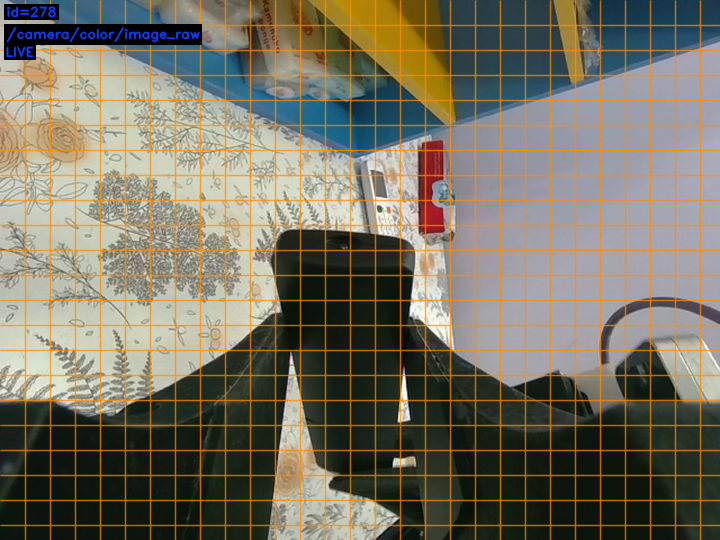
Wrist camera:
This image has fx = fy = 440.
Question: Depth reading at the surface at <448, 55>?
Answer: 512 mm

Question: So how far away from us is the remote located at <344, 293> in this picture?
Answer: 117 mm

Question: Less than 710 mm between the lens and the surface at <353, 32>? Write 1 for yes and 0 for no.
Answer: 1

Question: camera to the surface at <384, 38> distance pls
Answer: 347 mm

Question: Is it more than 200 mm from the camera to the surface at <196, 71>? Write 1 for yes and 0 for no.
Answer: 1

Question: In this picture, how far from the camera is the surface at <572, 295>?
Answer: 770 mm

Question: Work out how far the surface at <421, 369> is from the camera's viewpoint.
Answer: 110 mm

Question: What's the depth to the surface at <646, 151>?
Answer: 732 mm

